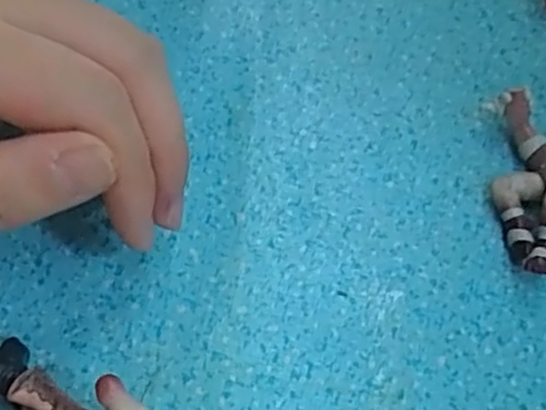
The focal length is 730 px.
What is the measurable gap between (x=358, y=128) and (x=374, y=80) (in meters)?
0.021

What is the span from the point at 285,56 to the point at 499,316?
113 millimetres

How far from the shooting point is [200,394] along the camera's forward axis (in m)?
0.194

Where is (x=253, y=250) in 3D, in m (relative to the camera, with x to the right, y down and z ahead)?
(-0.006, 0.014, 0.220)

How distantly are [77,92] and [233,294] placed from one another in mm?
76

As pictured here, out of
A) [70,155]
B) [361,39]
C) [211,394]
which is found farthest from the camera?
[361,39]

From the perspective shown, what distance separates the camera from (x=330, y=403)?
0.197 meters

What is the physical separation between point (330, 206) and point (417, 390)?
6.2 centimetres

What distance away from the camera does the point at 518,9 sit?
276 millimetres

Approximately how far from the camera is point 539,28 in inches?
10.73

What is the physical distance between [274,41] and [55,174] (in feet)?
0.390

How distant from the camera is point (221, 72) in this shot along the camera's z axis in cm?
25.3

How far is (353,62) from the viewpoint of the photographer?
0.853ft

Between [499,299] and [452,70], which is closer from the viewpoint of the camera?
[499,299]

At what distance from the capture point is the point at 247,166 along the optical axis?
9.25 inches

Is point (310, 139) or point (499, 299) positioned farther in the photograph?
point (310, 139)

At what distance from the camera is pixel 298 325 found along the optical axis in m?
0.208

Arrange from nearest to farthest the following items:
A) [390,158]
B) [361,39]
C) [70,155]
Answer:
[70,155] → [390,158] → [361,39]

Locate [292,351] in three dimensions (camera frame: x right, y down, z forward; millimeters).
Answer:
(6, 41, 204)

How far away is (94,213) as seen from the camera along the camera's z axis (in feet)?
0.725

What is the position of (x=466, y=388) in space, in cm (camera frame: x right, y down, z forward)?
(5.3, 5.0, 20.2)

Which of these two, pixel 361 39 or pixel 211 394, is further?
pixel 361 39

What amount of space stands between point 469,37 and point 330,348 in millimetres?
129
